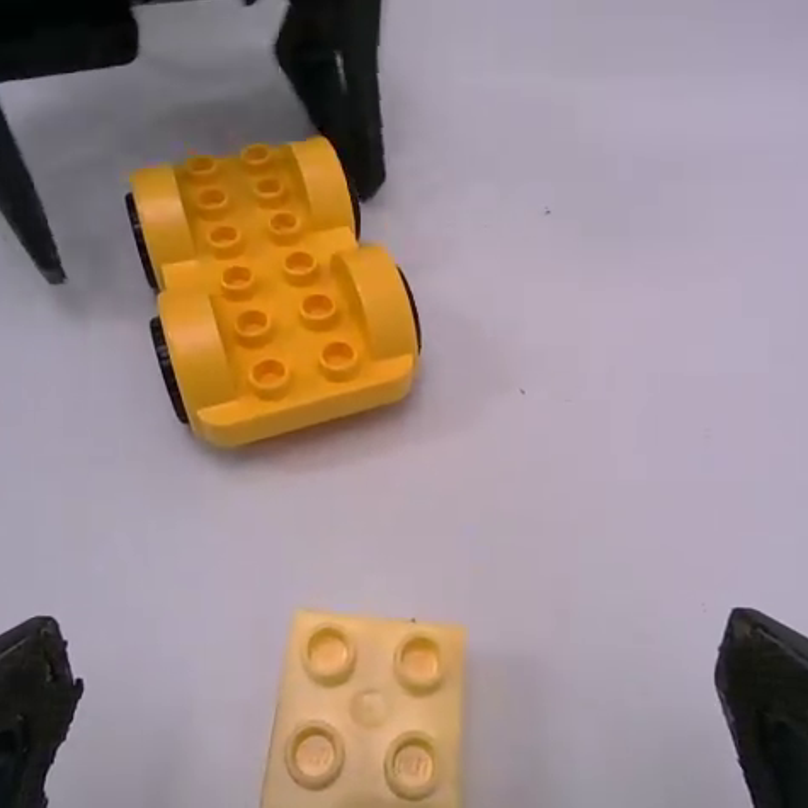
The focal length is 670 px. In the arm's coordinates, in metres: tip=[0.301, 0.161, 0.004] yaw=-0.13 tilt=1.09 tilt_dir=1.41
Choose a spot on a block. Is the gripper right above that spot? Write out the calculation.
Block: pixel (366, 732)
Where the gripper would land: (388, 692)
Error right in the picture ≈ -0.003 m
Error up in the picture ≈ -0.006 m
Picture right, in the arm's axes = (cos(yaw), sin(yaw)) = (cos(-0.13), sin(-0.13)) = (0.992, -0.130)
Picture up, in the arm's axes = (-sin(yaw), cos(yaw)) = (0.130, 0.992)
Move = error right × picture right + error up × picture up = -0.003 × (0.992, -0.130) + (-0.006) × (0.130, 0.992) = (-0.004, -0.006) m
Goal = tip + move = (0.301, 0.161) + (-0.004, -0.006) = (0.297, 0.155) m
Distance to move = √((-0.004)² + (-0.006)²) = 0.007 m
Lined up (within 0.02 m)? 0.007 < 0.02, so yes
